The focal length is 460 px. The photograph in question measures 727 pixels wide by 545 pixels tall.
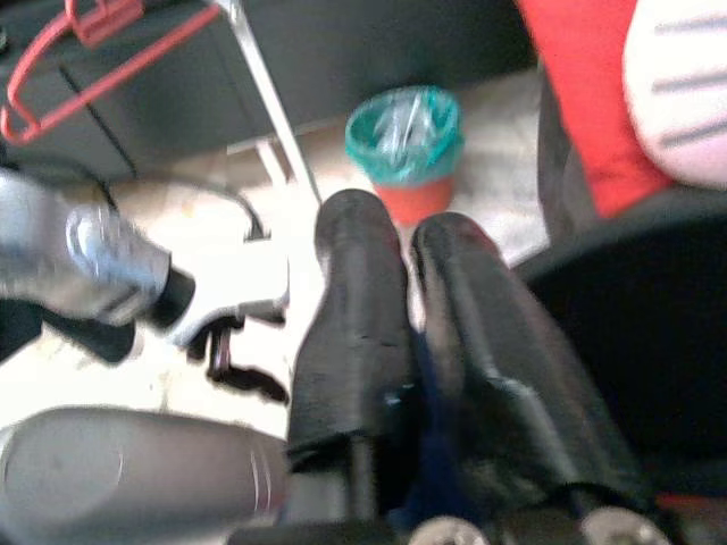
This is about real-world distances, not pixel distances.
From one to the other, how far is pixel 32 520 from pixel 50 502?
0.010 m

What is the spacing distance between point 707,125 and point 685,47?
0.069 meters

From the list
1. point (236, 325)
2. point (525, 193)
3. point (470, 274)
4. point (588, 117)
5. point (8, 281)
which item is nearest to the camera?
point (470, 274)

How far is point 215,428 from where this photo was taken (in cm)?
32.8

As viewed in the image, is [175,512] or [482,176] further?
[482,176]

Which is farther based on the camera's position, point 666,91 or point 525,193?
point 525,193

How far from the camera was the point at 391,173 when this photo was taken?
96.4cm

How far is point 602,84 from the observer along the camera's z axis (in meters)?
0.491

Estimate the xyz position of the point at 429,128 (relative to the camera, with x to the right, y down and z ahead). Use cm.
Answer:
(14.5, -31.4, 101.8)

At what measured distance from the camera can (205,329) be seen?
328 millimetres

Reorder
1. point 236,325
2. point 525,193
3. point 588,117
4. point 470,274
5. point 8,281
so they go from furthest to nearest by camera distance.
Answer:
point 525,193 > point 588,117 > point 236,325 > point 8,281 > point 470,274

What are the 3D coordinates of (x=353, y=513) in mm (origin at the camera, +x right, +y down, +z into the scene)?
(-1, 33, 62)

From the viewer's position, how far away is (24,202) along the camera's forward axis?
0.787ft

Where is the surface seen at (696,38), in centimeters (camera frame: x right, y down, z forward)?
(26.8, -18.8, 37.1)

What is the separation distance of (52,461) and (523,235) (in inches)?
36.46

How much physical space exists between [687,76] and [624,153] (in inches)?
5.07

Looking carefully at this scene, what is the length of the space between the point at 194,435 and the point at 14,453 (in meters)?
0.099

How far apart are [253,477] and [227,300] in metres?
0.134

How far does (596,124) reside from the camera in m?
0.511

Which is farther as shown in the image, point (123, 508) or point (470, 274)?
point (123, 508)

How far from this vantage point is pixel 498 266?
75 mm

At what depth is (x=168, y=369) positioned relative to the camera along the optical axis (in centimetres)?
107.7

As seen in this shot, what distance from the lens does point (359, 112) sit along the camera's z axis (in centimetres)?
105.4
